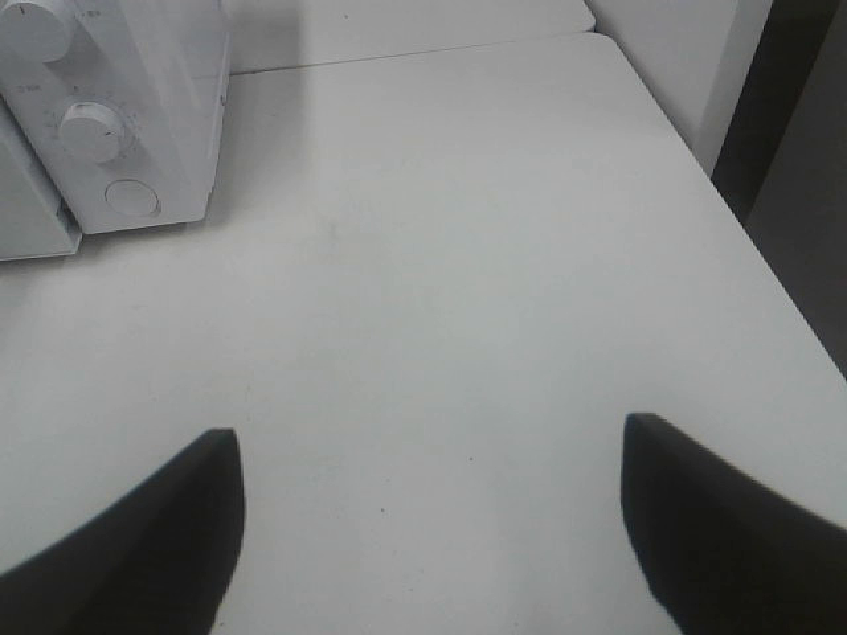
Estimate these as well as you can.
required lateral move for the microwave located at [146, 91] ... left
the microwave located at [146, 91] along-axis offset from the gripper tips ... 35.7 centimetres
